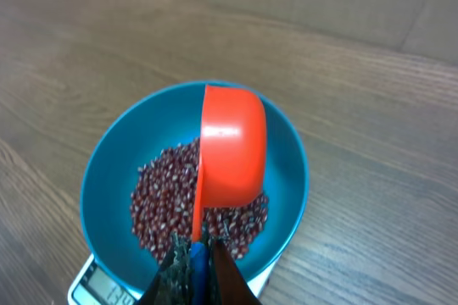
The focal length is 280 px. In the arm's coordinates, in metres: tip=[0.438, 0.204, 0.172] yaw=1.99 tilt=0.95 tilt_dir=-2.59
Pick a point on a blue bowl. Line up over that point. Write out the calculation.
Blue bowl: pixel (159, 124)
Where the gripper would land: (242, 284)
Error right in the picture ~ -0.066 m
Error up in the picture ~ 0.132 m
Picture right, in the arm's axes = (cos(yaw), sin(yaw)) = (cos(1.99), sin(1.99)) = (-0.407, 0.913)
Picture up, in the arm's axes = (-sin(yaw), cos(yaw)) = (-0.913, -0.407)
Move = error right * picture right + error up * picture up = -0.066 * (-0.407, 0.913) + 0.132 * (-0.913, -0.407) = (-0.094, -0.114) m
New position = tip + move = (0.438, 0.204) + (-0.094, -0.114) = (0.344, 0.090) m
Distance to move = sqrt((-0.094)**2 + (-0.114)**2) = 0.148 m
Lined up before moving (within 0.02 m)? 0.148 >= 0.02, so no
